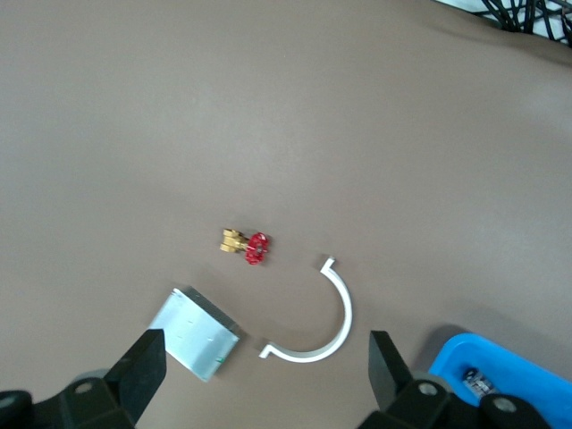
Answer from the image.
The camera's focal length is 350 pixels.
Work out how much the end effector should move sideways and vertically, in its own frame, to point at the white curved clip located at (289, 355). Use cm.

To line the gripper up with the white curved clip located at (289, 355) in its own frame, it should move 1.0 centimeters to the right and 19.1 centimeters down.

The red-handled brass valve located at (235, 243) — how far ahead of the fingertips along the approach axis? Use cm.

39.0 centimeters more.

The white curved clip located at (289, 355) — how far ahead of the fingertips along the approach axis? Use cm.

37.4 centimeters more.

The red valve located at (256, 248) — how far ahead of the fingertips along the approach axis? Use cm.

36.8 centimeters more.

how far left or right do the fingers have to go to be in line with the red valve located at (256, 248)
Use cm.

About 3.9 centimeters to the left, I think.

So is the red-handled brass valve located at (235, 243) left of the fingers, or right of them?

It's left for the red-handled brass valve located at (235, 243).

